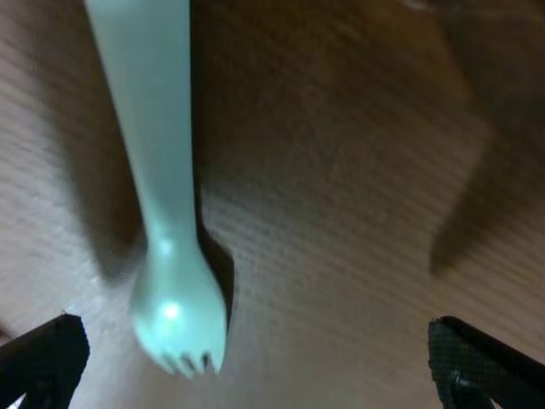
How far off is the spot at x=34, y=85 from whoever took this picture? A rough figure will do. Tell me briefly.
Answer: From the viewpoint of this photo, the spot at x=34, y=85 is 7 cm away.
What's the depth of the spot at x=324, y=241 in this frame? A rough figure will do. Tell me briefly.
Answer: The spot at x=324, y=241 sits 10 cm from the camera.
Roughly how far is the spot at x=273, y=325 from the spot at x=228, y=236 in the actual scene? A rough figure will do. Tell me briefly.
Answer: Taking depth into account, the spot at x=273, y=325 and the spot at x=228, y=236 are 4 cm apart.
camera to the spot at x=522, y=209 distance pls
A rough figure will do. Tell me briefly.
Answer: Relative to the camera, the spot at x=522, y=209 sits at a depth of 10 cm.
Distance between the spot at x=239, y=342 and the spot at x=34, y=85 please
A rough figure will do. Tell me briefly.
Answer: distance from the spot at x=239, y=342 to the spot at x=34, y=85 is roughly 9 cm
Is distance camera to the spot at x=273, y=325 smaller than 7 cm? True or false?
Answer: False
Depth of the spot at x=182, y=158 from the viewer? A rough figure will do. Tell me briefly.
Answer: From the viewpoint of this photo, the spot at x=182, y=158 is 8 cm away.
